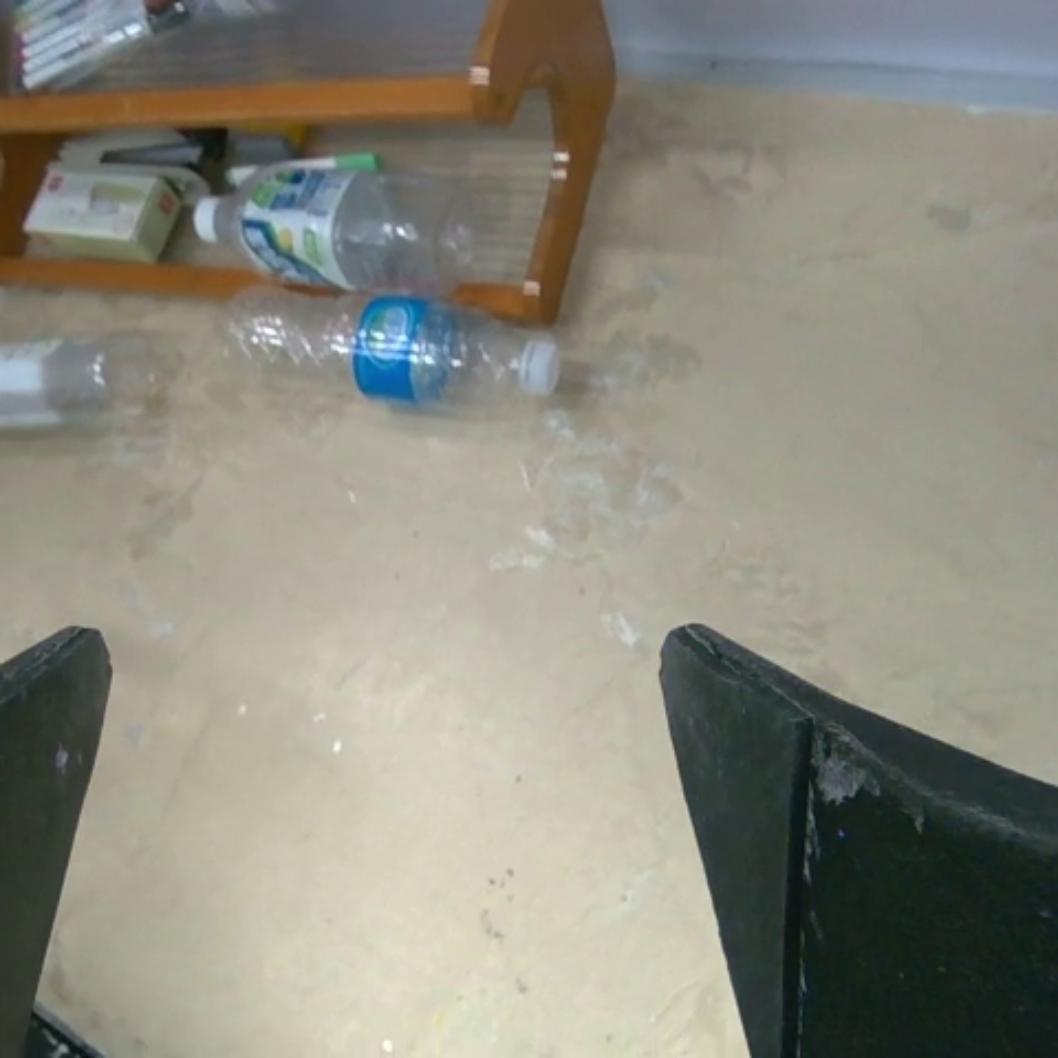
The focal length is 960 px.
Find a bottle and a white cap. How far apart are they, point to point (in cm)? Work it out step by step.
Bottle: at (417, 351), depth ≈ 56.0 cm
White cap: at (541, 364), depth ≈ 54.5 cm
Gap across the image ≈ 7.1 cm
Depth gap = 56.0 − 54.5 = 1.5 cm
Straight-line distance = √(gap across the image² + depth gap²) = √(7.1² + 1.5²) = 7.3 cm
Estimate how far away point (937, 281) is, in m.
0.511
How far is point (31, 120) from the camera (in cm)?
59.4
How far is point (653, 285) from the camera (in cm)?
57.5
